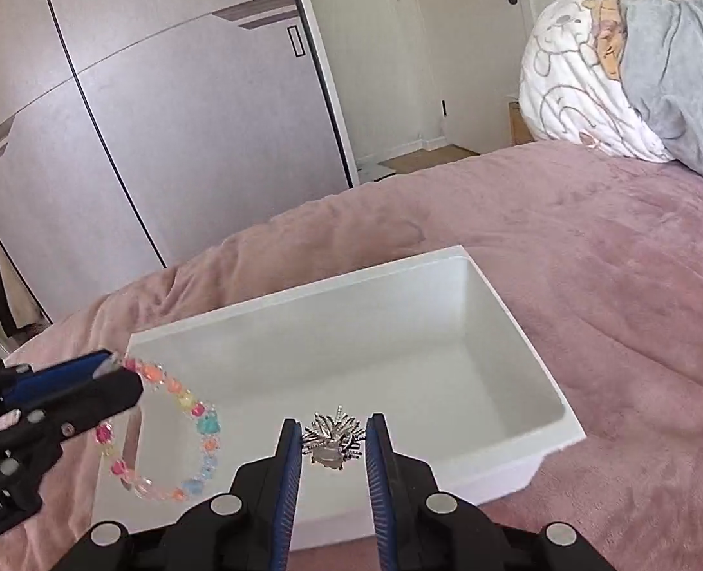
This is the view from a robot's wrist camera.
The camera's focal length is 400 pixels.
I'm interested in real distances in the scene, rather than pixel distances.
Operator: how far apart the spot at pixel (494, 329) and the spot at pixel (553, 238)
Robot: 26.1 centimeters
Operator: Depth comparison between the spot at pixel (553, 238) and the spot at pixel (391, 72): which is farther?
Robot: The spot at pixel (391, 72)
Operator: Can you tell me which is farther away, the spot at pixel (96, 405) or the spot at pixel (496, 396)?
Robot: The spot at pixel (496, 396)
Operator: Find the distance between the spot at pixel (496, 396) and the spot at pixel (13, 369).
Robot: 31.9 centimeters
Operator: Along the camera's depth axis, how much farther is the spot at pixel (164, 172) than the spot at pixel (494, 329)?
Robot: 117.0 centimeters
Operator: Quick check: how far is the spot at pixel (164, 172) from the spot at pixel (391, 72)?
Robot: 148.2 centimeters
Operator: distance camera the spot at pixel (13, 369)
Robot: 13.1 centimeters
